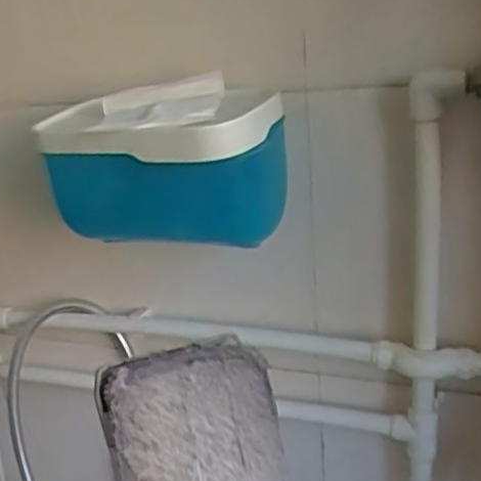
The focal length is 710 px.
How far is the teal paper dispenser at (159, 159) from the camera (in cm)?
66.6
